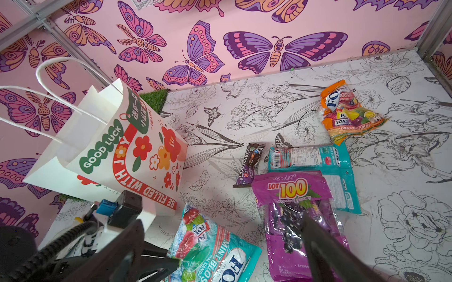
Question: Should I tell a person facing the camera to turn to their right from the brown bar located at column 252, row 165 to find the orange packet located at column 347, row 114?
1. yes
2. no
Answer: 2

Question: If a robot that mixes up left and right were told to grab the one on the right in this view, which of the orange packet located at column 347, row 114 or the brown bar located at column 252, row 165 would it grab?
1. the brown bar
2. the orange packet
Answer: 1

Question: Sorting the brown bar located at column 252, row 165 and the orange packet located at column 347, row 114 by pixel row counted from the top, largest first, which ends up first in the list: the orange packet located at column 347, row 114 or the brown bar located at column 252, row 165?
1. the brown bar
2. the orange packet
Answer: 1

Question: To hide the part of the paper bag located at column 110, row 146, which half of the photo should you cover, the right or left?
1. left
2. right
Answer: 1

